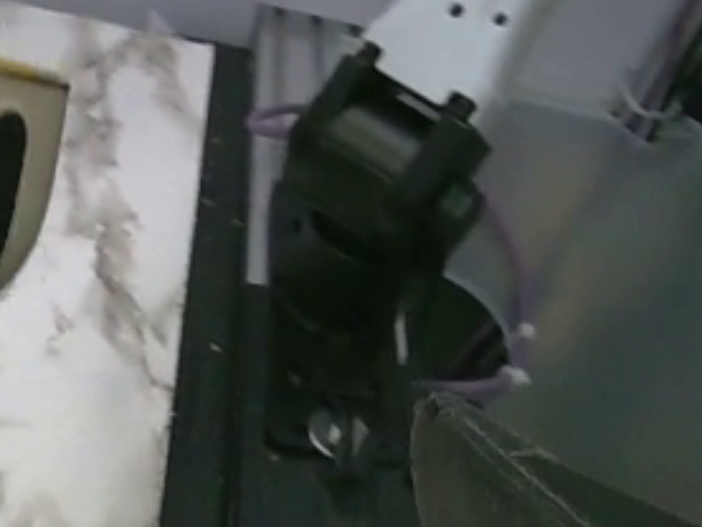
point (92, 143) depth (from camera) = 591 millimeters
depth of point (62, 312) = 488 millimeters
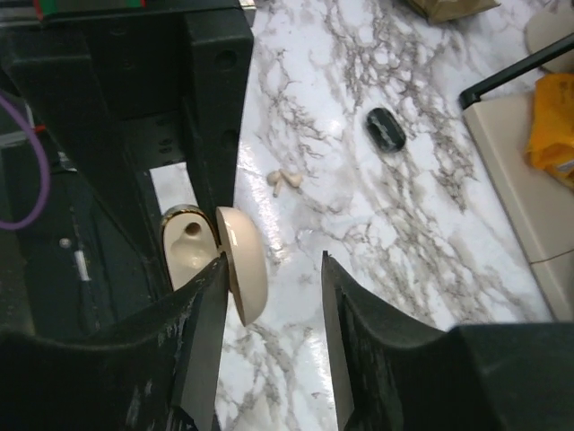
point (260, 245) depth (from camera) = 146 millimeters
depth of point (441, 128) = 504 millimeters
